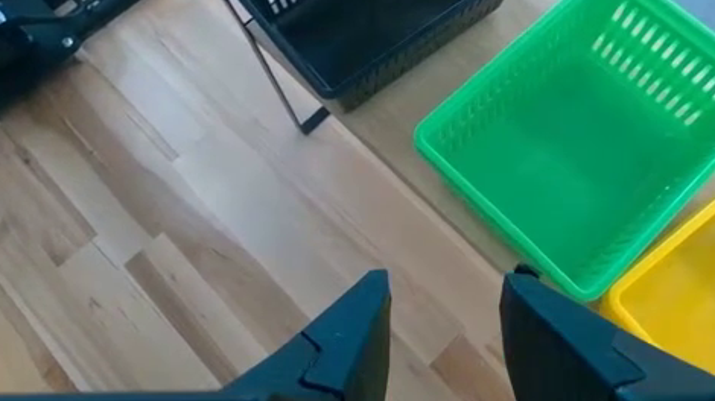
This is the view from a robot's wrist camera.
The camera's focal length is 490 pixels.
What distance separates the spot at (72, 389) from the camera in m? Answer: 0.424
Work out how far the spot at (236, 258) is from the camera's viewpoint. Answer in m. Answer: 0.445
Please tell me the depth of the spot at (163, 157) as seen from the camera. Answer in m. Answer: 0.483
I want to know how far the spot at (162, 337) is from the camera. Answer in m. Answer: 0.430
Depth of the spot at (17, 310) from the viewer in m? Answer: 0.450
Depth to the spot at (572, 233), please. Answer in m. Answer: 0.273
